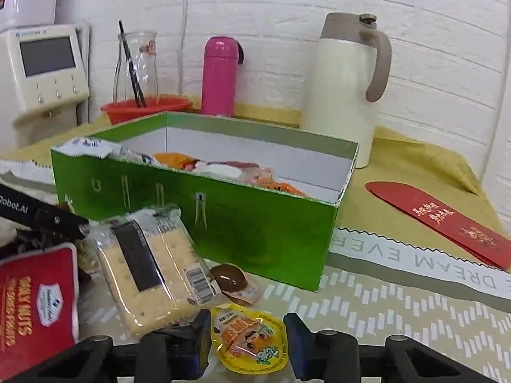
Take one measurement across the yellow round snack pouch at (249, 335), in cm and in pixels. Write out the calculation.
Physical span ≈ 2.8 cm
Endpoints: (249, 309), (249, 374)
Apparent span = 374 - 309 = 65 px
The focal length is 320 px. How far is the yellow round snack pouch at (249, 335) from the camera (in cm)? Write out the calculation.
Distance from the camera = focal length · physical span / apparent span = 320 · 2.8 / 65 = 13.8 cm
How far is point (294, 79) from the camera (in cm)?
57.6
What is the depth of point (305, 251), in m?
0.215
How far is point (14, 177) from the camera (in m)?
0.383
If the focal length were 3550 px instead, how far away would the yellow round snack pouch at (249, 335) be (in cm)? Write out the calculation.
Distance from the camera = focal length · physical span / apparent span = 3550 · 2.8 / 65 = 152.9 cm
